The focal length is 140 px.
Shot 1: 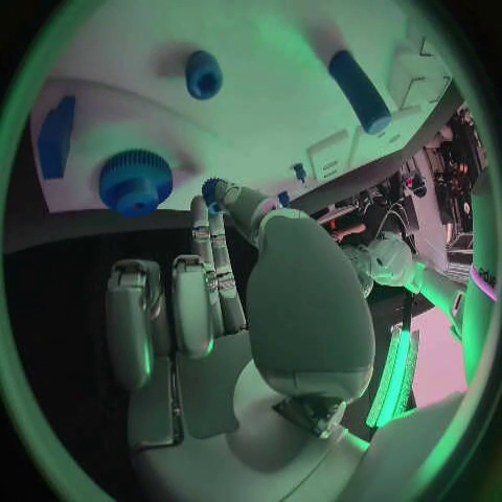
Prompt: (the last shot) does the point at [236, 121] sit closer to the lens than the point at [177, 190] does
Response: Yes.

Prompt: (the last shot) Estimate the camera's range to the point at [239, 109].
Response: Approx. 6.9 cm.

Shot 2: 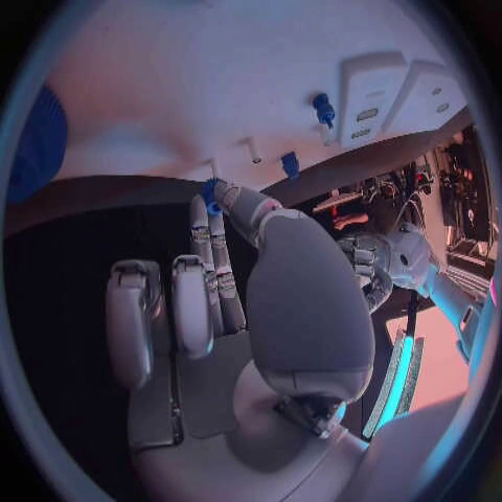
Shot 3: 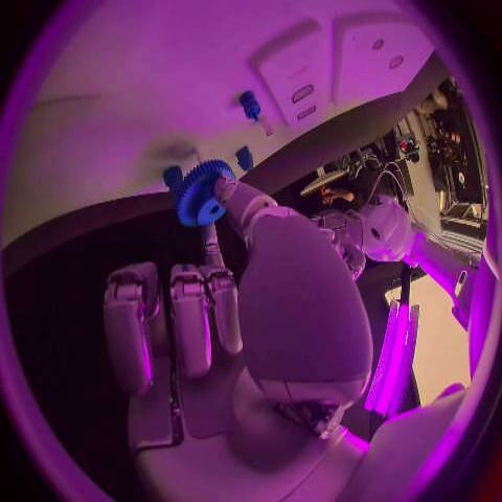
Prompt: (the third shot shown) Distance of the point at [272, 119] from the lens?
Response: Approx. 13.4 cm.

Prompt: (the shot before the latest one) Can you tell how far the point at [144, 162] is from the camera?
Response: Approx. 8.9 cm.

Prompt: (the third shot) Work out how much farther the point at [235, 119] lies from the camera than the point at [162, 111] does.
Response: Approx. 4.7 cm.

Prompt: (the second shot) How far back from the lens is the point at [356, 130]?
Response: Approx. 10.5 cm.

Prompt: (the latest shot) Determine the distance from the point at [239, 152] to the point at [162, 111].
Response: Approx. 11.9 cm.

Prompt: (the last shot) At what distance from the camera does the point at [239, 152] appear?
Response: Approx. 17.3 cm.

